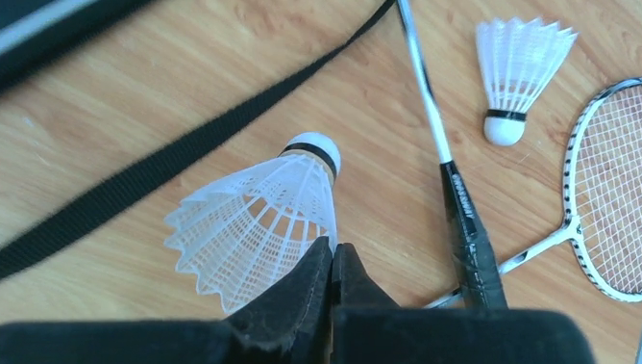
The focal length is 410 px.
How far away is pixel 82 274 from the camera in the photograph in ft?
0.632

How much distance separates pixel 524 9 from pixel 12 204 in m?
0.347

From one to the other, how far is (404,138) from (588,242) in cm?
19.3

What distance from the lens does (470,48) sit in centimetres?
28.8

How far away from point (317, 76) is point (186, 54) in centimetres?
7.1

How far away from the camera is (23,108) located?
0.189 metres

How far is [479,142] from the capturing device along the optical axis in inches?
11.25

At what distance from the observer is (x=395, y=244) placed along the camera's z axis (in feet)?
0.837

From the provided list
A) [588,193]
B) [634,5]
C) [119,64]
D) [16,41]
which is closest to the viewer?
[16,41]

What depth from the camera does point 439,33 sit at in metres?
0.279

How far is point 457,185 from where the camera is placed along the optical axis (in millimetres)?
240

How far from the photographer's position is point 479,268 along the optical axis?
23.8cm

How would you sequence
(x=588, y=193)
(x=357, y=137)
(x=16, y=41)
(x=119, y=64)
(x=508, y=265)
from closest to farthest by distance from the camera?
(x=16, y=41) → (x=119, y=64) → (x=357, y=137) → (x=508, y=265) → (x=588, y=193)

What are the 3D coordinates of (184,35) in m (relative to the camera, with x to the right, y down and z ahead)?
(-0.069, -0.074, 0.217)

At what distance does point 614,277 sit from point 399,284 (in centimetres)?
21.8

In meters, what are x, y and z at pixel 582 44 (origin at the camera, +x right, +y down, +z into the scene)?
(0.222, -0.116, 0.336)

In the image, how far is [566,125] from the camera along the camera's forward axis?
32.3cm

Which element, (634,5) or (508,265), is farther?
(634,5)

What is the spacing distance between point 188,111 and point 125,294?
0.307 feet

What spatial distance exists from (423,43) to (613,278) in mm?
260

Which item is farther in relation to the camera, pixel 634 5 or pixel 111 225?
pixel 634 5

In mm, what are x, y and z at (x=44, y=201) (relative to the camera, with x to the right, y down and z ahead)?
(-121, 9, 189)
